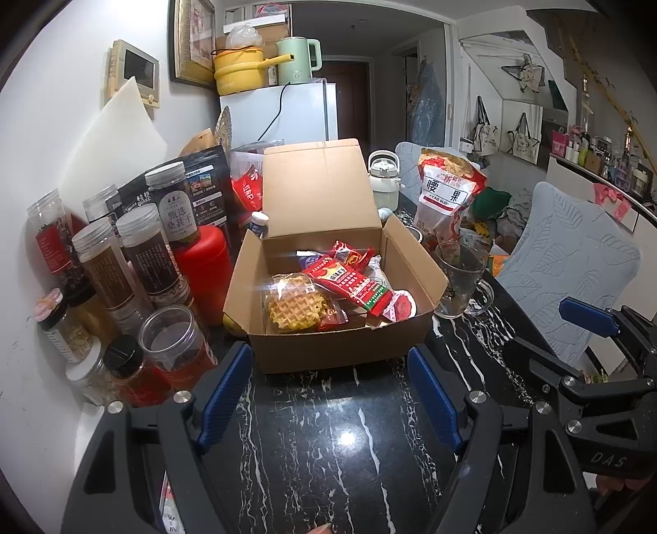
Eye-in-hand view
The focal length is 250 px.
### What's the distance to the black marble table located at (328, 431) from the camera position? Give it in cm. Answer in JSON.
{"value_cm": 26.3}

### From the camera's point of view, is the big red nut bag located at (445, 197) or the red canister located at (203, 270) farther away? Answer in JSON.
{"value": "big red nut bag"}

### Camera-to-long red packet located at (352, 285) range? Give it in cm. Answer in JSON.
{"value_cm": 37.1}

